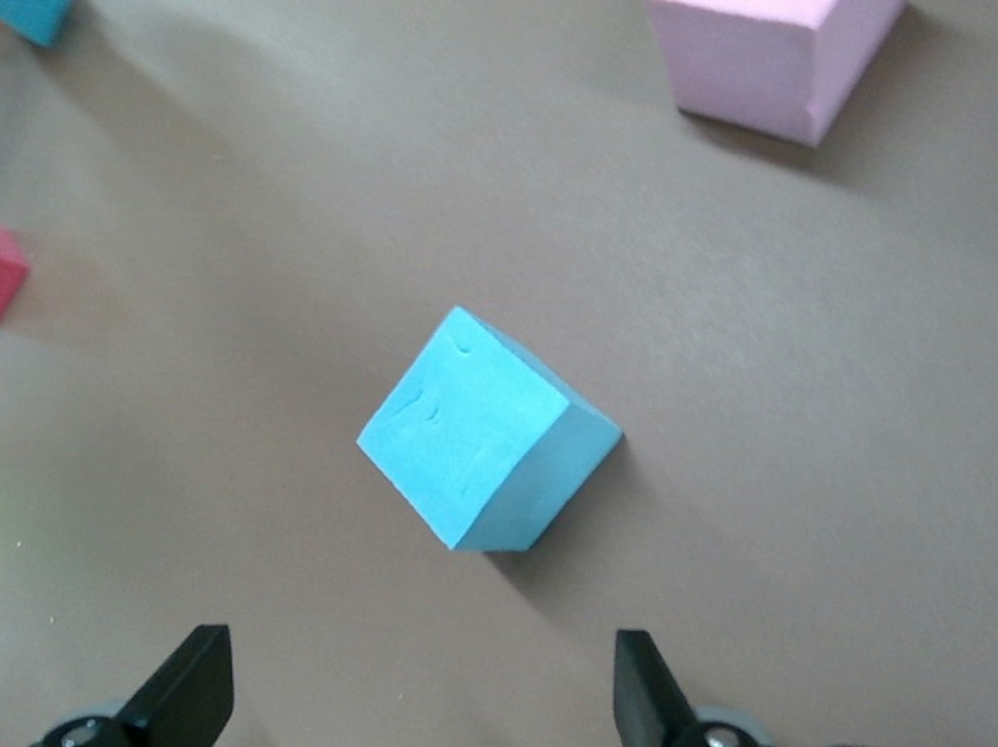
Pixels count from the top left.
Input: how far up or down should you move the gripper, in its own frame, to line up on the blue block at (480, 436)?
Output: up by 0.043 m
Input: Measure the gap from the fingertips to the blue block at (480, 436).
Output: 0.077 m
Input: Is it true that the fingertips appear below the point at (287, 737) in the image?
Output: no
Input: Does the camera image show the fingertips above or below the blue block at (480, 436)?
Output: below
